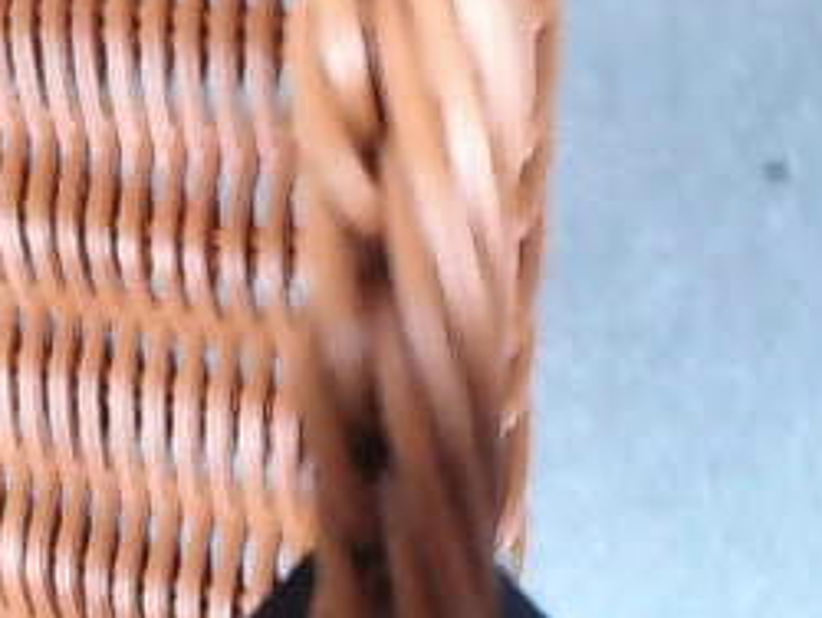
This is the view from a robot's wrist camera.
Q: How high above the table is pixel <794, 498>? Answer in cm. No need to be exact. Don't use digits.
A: Zero centimetres.
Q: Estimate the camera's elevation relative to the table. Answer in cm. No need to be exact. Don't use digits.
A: Thirty-four centimetres.
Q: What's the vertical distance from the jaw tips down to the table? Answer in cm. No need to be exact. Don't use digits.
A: Twenty-one centimetres.
